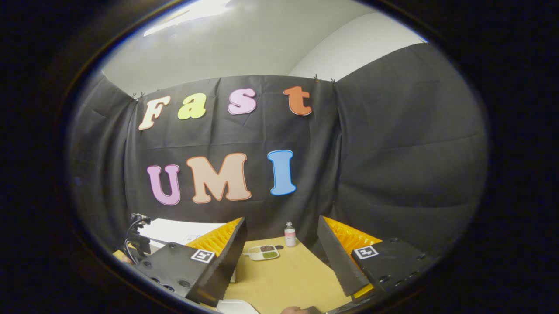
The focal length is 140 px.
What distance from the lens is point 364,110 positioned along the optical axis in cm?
76.1

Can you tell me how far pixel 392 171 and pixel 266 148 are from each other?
0.77 metres

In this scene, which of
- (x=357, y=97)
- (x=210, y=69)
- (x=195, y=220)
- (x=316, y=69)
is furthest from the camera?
(x=210, y=69)

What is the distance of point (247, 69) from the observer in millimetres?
2163

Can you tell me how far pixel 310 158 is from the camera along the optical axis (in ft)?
3.14

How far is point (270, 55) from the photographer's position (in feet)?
5.98

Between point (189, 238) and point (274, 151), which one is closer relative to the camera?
point (189, 238)

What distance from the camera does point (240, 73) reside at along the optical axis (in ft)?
7.50

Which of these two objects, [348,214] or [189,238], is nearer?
[189,238]

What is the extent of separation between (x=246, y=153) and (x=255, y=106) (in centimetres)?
38.8

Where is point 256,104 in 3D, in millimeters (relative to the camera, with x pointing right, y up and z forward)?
(-169, 440, 908)

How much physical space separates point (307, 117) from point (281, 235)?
1.00m

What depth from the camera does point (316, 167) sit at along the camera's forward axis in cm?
93.7

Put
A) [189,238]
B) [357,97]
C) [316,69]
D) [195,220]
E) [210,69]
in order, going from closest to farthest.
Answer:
[189,238]
[195,220]
[357,97]
[316,69]
[210,69]

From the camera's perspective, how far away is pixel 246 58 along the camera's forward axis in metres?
1.81

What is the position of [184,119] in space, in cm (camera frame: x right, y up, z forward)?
(-66.1, 31.4, 77.4)

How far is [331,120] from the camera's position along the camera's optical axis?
39.65 inches

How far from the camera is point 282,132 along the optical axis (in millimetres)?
926

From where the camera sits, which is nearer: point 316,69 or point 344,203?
point 344,203

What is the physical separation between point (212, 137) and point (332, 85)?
113.3cm

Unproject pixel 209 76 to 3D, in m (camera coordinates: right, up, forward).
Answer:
(-1.426, 1.892, 2.090)

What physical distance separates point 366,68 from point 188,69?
2.73 m

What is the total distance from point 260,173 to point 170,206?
68.2cm
